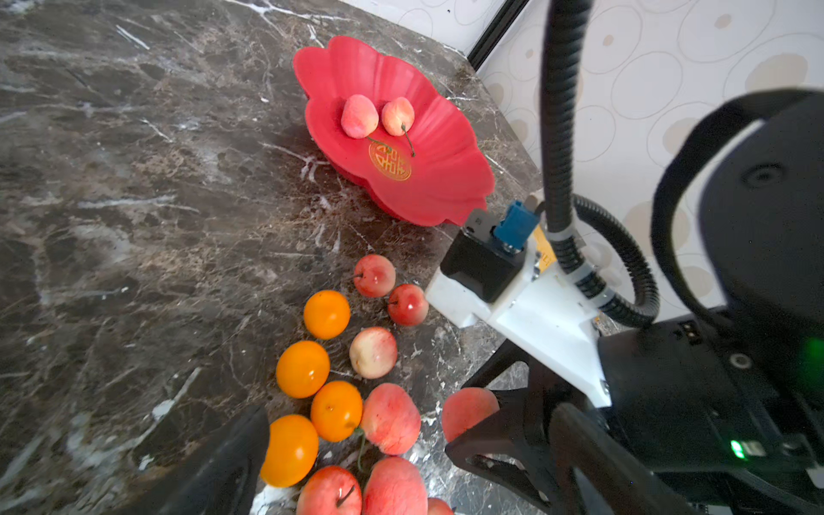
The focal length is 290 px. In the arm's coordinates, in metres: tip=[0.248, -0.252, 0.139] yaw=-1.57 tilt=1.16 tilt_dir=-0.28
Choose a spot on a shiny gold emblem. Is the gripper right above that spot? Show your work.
Shiny gold emblem: at (393, 165)
Where the gripper would land: (313, 442)
Error right in the image ≈ 0.052 m
Error up in the image ≈ 0.278 m
Image right, in the arm's axes = (cos(yaw), sin(yaw)) = (cos(-1.57), sin(-1.57)) = (0.001, -1.000)
Image up, in the arm's axes = (-sin(yaw), cos(yaw)) = (1.000, 0.001)
Move = error right × image right + error up × image up = 0.052 × (0.001, -1.000) + 0.278 × (1.000, 0.001) = (0.278, -0.052) m
Goal = tip + move = (0.248, -0.252) + (0.278, -0.052) = (0.526, -0.304) m
Length of the move = √(0.278² + (-0.052)²) = 0.283 m
Lined up (within 0.02 m)? 0.283 ≥ 0.02, so no
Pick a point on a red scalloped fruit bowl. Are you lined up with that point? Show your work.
Red scalloped fruit bowl: at (427, 188)
Where the gripper would land: (313, 442)
Error right in the image ≈ 0.102 m
Error up in the image ≈ 0.266 m
Image right, in the arm's axes = (cos(yaw), sin(yaw)) = (cos(-1.57), sin(-1.57)) = (0.001, -1.000)
Image up, in the arm's axes = (-sin(yaw), cos(yaw)) = (1.000, 0.001)
Move = error right × image right + error up × image up = 0.102 × (0.001, -1.000) + 0.266 × (1.000, 0.001) = (0.266, -0.102) m
Goal = tip + move = (0.248, -0.252) + (0.266, -0.102) = (0.514, -0.354) m
Length of the move = √(0.266² + (-0.102)²) = 0.285 m
Lined up (within 0.02 m)? 0.285 ≥ 0.02, so no
